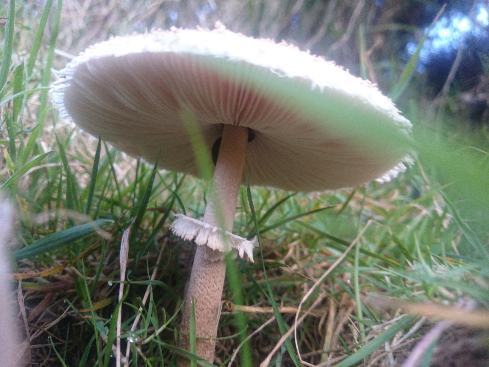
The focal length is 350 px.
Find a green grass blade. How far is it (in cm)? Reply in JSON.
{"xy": [347, 244], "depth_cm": 17.8}
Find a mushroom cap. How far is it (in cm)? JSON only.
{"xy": [236, 93], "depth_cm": 12.3}
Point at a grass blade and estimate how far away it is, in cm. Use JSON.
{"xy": [59, 239], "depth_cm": 13.8}
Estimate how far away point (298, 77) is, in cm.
10.4
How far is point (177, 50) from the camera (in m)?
0.10
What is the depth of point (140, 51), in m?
0.10
